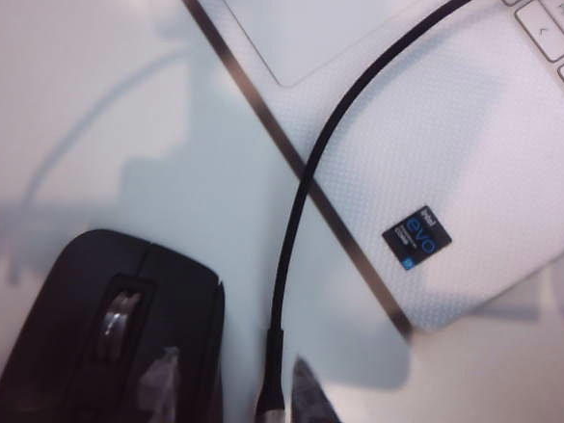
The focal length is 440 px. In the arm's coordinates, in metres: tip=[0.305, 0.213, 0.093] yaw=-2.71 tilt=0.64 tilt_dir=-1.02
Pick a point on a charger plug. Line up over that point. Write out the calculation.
Charger plug: at (271, 398)
Where the gripper would land: (262, 314)
Offset right in the picture ~ 0.004 m
Offset up in the picture ~ -0.024 m
Picture right, in the arm's axes = (cos(yaw), sin(yaw)) = (cos(-2.71), sin(-2.71)) = (-0.908, -0.418)
Picture up, in the arm's axes = (-sin(yaw), cos(yaw)) = (0.418, -0.908)
Move = offset right * picture right + offset up * picture up = 0.004 * (-0.908, -0.418) + (-0.024) * (0.418, -0.908) = (-0.014, 0.020) m
Goal = tip + move = (0.305, 0.213) + (-0.014, 0.020) = (0.291, 0.233) m
Distance to move = sqrt((-0.014)**2 + 0.020**2) = 0.024 m
Lined up to begin with (within 0.02 m)? 0.024 >= 0.02, so no
